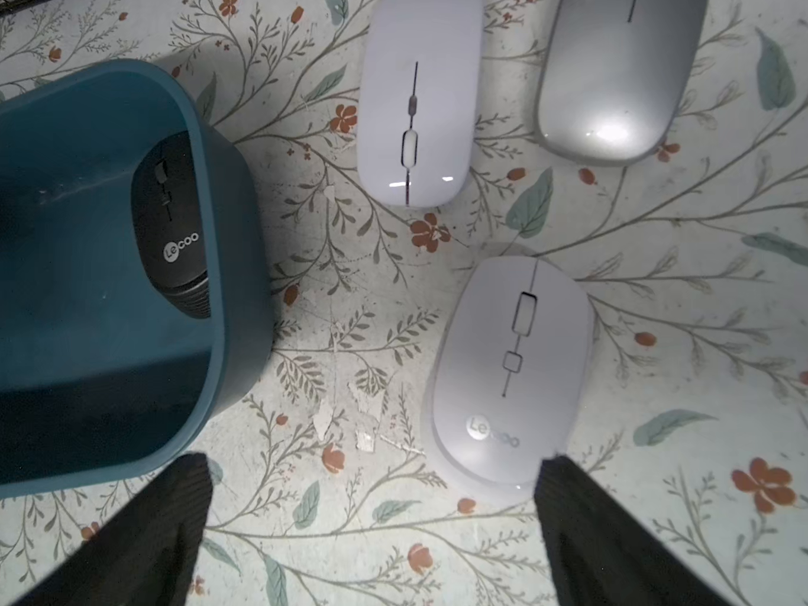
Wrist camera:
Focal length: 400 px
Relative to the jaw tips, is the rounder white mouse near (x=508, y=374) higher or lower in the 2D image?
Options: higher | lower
higher
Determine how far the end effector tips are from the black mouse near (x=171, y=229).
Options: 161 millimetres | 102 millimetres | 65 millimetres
161 millimetres
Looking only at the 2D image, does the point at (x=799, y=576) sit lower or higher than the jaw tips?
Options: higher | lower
lower
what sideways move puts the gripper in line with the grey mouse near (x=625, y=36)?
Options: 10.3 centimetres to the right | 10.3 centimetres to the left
10.3 centimetres to the right
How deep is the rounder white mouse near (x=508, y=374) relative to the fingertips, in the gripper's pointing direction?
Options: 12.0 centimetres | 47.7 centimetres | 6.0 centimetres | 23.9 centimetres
6.0 centimetres
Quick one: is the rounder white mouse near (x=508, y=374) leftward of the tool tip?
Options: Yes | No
No
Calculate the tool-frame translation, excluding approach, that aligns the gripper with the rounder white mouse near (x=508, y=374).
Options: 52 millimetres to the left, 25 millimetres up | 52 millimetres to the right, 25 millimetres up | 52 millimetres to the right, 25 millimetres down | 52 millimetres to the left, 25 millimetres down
52 millimetres to the right, 25 millimetres down
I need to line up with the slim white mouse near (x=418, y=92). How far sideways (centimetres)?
1.7 centimetres to the right
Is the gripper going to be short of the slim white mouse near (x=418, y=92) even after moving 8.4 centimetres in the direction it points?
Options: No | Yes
Yes
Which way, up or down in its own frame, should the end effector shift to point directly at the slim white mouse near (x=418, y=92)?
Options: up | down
up
